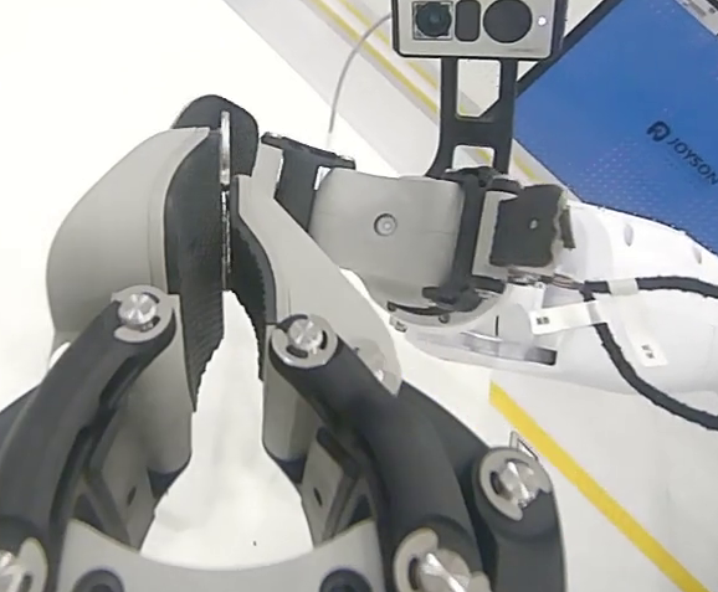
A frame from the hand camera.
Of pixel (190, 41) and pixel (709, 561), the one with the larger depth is pixel (709, 561).
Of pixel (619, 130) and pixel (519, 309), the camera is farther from pixel (619, 130).
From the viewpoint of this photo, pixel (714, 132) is 2.82 metres away.
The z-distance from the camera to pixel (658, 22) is 2.63 metres.
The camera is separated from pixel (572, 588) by 1.68 metres.
